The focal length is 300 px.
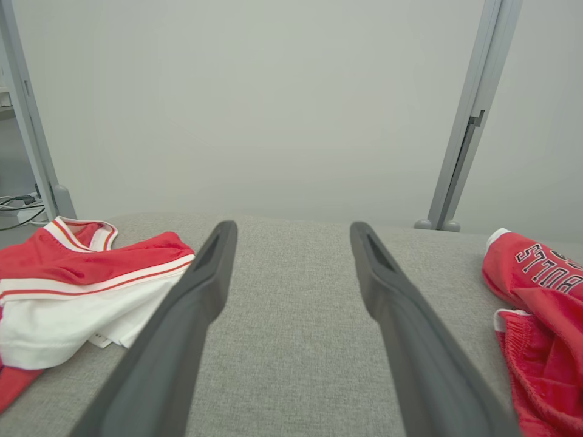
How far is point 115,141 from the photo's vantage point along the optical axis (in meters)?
0.72

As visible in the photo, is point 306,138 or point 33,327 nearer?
point 33,327

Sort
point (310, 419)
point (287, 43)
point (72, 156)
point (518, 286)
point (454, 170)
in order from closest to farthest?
point (310, 419) < point (518, 286) < point (287, 43) < point (454, 170) < point (72, 156)

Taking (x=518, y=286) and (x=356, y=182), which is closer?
(x=518, y=286)

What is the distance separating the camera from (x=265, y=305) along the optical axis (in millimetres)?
272

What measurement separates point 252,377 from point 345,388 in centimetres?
6.5

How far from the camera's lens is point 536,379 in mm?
190

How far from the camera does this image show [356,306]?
272mm

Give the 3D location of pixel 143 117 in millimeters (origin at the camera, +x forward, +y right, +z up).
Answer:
(683, -339, 233)

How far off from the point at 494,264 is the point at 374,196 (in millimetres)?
418

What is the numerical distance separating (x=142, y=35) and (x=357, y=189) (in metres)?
0.56

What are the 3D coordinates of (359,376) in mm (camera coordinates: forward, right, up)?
(212, 49, -113)

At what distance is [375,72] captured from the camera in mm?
573

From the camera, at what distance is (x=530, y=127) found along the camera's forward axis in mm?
584

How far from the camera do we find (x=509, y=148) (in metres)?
0.61

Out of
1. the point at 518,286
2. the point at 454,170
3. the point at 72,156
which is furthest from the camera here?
the point at 72,156

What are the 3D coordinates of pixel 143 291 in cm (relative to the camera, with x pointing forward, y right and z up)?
(24.8, -12.1, -6.0)

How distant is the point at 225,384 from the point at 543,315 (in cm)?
23.7

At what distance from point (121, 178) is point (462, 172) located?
82.8 cm

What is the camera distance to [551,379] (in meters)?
0.19

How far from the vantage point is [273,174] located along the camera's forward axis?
2.316ft

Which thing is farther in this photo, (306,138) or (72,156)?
(72,156)

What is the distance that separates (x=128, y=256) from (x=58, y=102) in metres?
0.64
